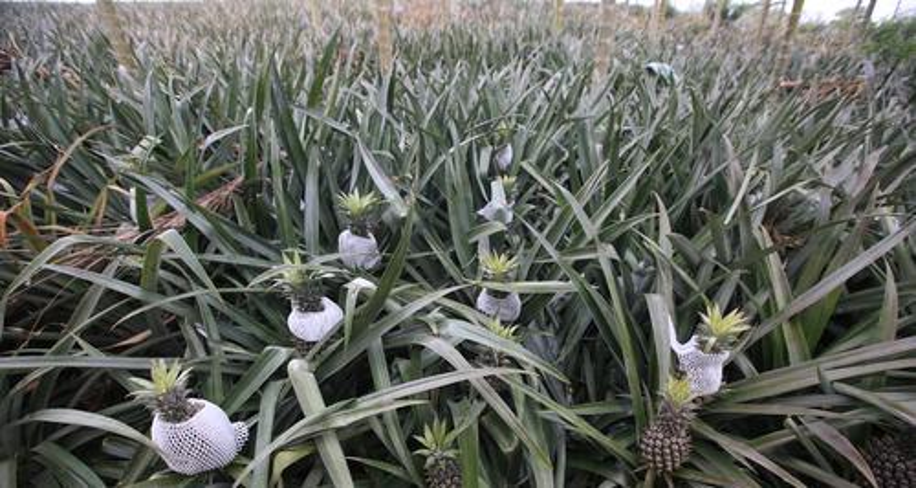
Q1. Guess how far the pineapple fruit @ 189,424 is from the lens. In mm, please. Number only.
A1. 687

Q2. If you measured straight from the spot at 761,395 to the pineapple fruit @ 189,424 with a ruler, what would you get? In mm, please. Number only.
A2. 675

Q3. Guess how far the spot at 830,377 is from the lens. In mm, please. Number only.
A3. 815

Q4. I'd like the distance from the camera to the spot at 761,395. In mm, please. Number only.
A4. 832

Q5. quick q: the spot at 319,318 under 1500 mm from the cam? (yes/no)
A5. yes

